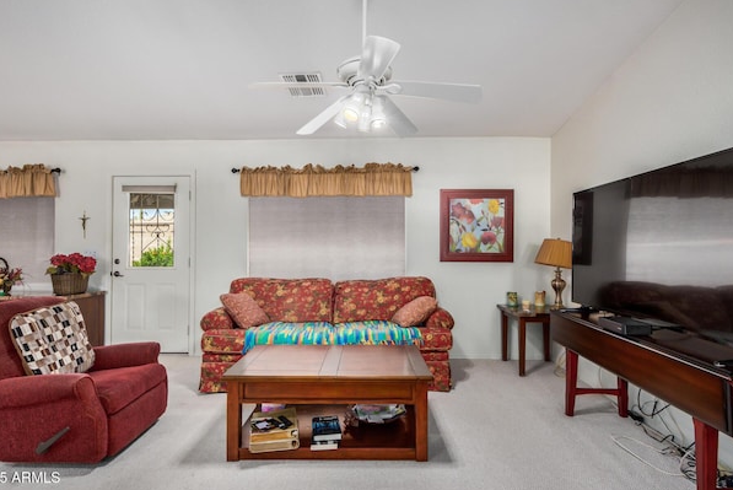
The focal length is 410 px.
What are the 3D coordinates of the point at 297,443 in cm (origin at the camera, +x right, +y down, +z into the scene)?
(-38, 110, 230)

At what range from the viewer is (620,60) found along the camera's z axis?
9.37 feet

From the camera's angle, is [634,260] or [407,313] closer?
[634,260]

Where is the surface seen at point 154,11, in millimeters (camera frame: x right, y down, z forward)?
(-1166, -1281, 2257)

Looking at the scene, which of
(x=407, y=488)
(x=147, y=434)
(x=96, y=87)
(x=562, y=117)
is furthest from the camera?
(x=562, y=117)

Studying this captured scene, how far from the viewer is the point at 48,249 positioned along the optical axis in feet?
15.4

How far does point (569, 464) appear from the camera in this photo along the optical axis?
7.45 feet

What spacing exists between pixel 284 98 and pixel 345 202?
1.40 meters

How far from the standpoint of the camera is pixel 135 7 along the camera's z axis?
2.22 meters

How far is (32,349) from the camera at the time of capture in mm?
2288

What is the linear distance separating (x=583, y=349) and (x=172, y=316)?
4.03 meters

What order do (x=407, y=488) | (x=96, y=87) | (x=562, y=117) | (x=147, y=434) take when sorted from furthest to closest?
1. (x=562, y=117)
2. (x=96, y=87)
3. (x=147, y=434)
4. (x=407, y=488)

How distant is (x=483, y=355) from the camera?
14.7 feet

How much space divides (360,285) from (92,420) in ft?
8.31

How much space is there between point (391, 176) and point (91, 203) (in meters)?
3.37

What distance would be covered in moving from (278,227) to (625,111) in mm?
3334

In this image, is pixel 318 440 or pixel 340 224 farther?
pixel 340 224

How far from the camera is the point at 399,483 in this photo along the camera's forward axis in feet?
6.86

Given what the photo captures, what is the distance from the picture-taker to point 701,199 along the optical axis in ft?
6.18

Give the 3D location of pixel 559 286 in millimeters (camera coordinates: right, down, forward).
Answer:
(1794, 387, 3868)

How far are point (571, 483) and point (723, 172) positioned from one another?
5.29 ft

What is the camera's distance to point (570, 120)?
12.9 feet

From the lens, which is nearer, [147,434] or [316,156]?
[147,434]
